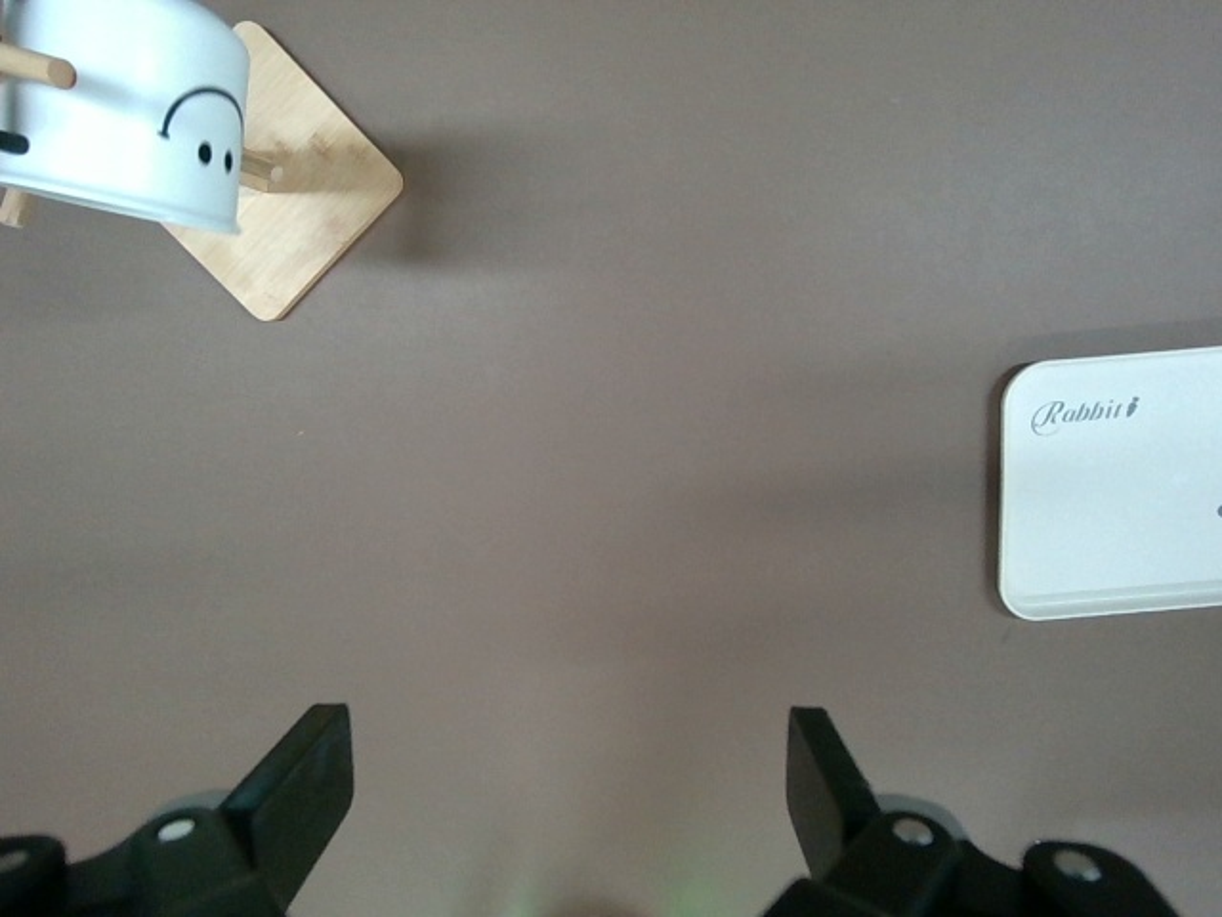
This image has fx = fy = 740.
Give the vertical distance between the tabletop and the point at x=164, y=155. Its height is 27.7 cm.
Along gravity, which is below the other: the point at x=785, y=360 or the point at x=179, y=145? The point at x=785, y=360 is lower.
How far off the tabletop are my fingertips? The drop is 45.0 cm.
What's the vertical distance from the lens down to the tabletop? The camera is at 59.9 cm.
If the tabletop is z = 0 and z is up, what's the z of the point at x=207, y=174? It's 25.9 cm up.
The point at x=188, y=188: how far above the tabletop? It's 26.6 cm up.
